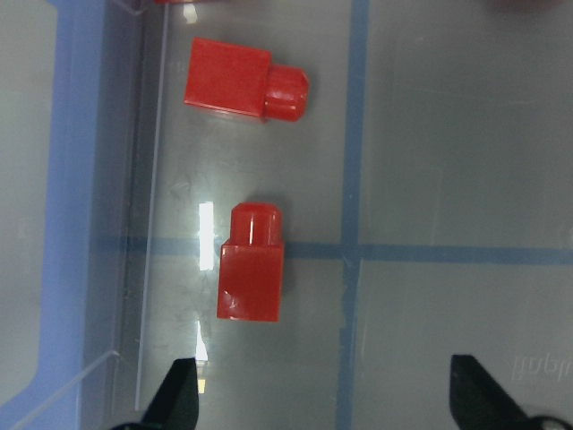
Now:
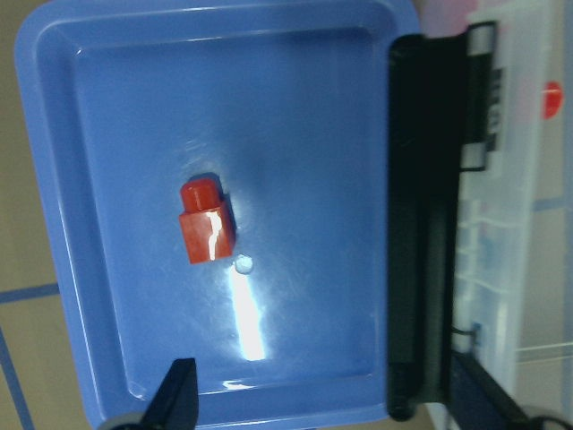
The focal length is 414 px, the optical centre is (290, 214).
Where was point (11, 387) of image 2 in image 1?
out of view
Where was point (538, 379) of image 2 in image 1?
out of view
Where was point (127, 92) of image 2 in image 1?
out of view
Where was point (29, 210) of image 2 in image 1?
out of view
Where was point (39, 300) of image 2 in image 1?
out of view
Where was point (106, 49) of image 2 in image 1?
out of view
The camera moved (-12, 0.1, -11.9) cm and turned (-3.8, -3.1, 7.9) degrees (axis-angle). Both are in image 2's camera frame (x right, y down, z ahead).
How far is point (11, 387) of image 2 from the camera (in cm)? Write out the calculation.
Same point in image 1: out of view, so can't triangulate
Depth by eye ≈ 37.8 cm
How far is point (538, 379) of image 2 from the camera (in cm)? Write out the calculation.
Same point in image 1: out of view, so can't triangulate
Depth by eye ≈ 40.7 cm
